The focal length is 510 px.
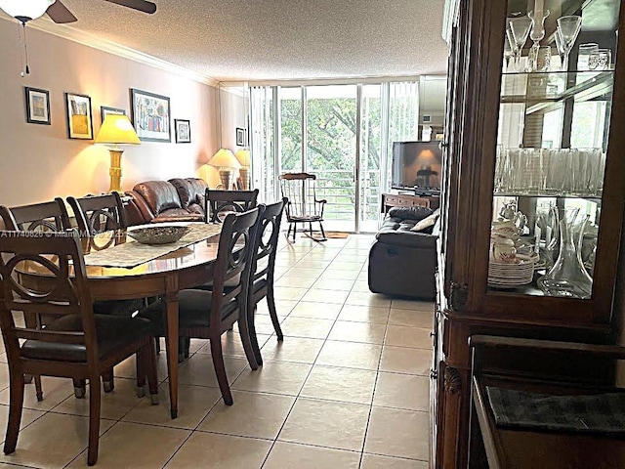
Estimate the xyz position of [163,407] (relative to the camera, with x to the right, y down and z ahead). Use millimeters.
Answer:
(-738, 859, 2537)

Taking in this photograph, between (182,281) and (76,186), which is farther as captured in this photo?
(76,186)

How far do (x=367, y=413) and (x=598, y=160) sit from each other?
160 cm

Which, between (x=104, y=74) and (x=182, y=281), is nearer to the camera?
(x=182, y=281)

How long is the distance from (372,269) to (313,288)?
0.65 metres

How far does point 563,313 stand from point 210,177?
6924 millimetres

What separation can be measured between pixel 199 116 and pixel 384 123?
2769mm

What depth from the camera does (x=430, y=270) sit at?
422 cm

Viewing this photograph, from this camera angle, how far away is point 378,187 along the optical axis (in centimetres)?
795

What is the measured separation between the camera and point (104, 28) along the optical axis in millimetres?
4812

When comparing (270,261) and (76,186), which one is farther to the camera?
(76,186)

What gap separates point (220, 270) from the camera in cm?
245

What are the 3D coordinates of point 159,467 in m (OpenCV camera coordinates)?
(-0.62, 0.94, 2.07)

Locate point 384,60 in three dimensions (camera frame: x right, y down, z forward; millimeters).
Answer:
(892, -2166, 6363)

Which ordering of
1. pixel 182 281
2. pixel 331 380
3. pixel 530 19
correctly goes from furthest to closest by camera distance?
pixel 331 380 > pixel 182 281 > pixel 530 19

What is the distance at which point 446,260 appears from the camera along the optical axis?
1762 millimetres

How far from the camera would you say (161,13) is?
4.24m

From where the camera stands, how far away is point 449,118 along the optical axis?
2.29 metres

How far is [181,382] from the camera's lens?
2822mm

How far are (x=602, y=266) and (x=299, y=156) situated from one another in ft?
23.1

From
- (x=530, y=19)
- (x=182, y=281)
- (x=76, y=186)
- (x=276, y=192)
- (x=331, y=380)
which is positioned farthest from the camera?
(x=276, y=192)

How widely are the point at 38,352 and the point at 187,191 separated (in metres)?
4.62

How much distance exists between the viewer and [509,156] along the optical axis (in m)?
1.49
